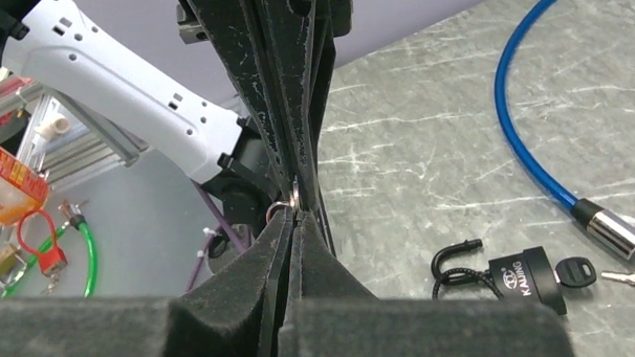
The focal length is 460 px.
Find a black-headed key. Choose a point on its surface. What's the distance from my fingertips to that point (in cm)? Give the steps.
Where the fingertips would meet: pixel (294, 221), depth ≈ 14.9 cm
Black-headed key: pixel (575, 271), depth ≈ 37.1 cm
Ahead = object depth - fingertip depth = 37.1 - 14.9 = 22.2 cm
Right of the fingertips ≈ 22.2 cm
Down from the fingertips ≈ 6.9 cm
Straight-line distance = √(ahead² + right² + down²) = √(22.2² + 22.2² + 6.9²) = 32.1 cm
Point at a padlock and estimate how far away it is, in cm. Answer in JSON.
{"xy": [511, 276], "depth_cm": 38.1}
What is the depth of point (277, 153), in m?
0.169
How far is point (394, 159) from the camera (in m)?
0.545
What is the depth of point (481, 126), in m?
0.525
